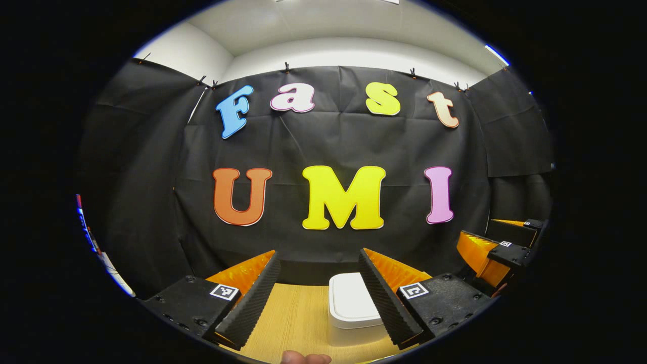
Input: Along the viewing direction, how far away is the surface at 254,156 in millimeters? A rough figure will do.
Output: It's 625 millimeters away.
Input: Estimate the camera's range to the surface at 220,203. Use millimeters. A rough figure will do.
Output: 571 millimeters or so.
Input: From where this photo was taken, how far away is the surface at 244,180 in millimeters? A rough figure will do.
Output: It's 603 millimeters away.
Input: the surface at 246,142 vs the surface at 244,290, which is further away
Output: It's the surface at 246,142.
